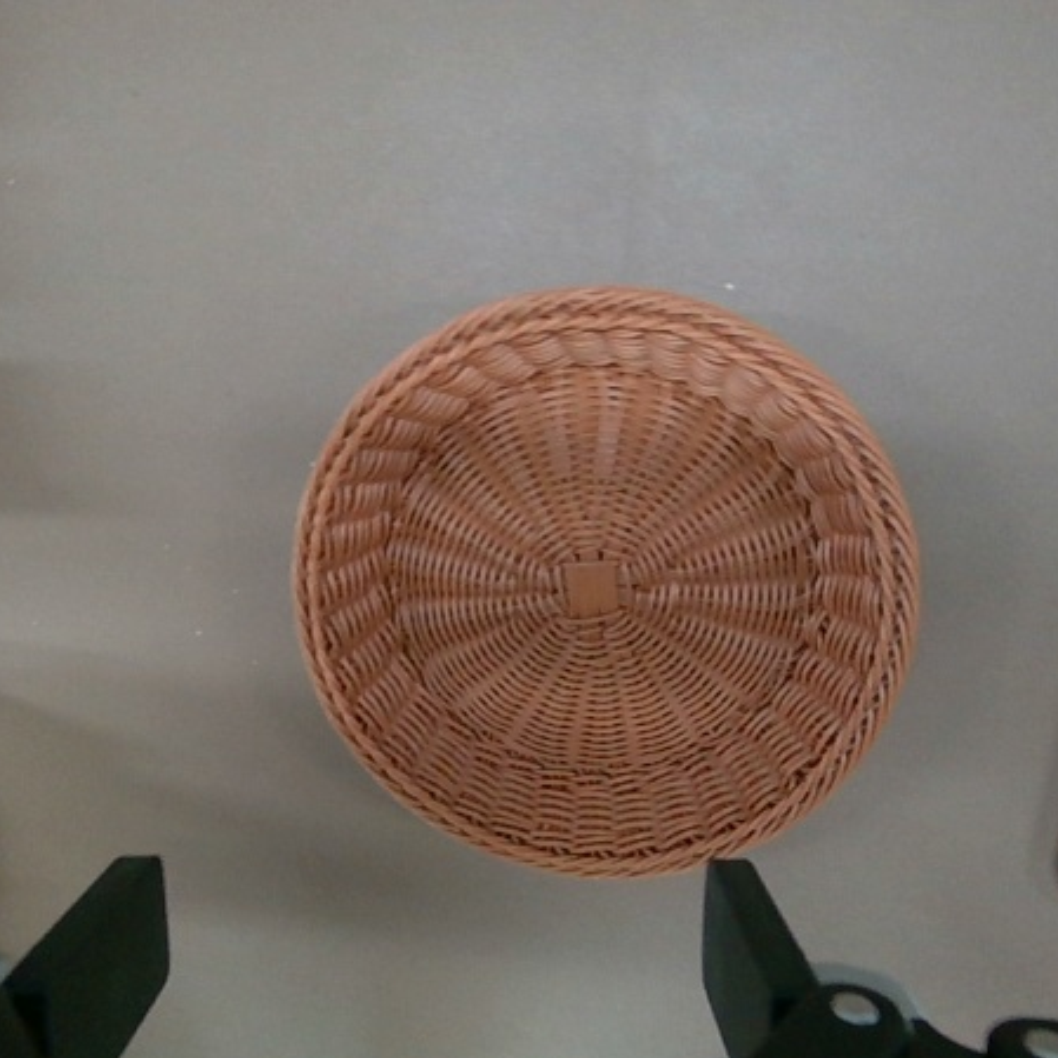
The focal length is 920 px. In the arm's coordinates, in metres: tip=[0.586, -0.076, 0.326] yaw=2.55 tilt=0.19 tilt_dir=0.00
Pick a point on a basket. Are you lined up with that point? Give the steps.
Basket: pixel (606, 547)
Where the gripper would land: (580, 516)
Offset right in the image ≈ 0.013 m
Offset up in the image ≈ -0.016 m
Image right, in the arm's axes = (cos(yaw), sin(yaw)) = (cos(2.55), sin(2.55)) = (-0.830, 0.558)
Image up, in the arm's axes = (-sin(yaw), cos(yaw)) = (-0.558, -0.830)
Move = offset right · image right + offset up · image up = 0.013 · (-0.830, 0.558) + (-0.016) · (-0.558, -0.830) = (-0.002, 0.021) m
New position = tip + move = (0.586, -0.076) + (-0.002, 0.021) = (0.584, -0.055) m
Length of the move = √((-0.002)² + 0.021²) = 0.021 m
Lined up (within 0.02 m)? 0.021 ≥ 0.02, so no
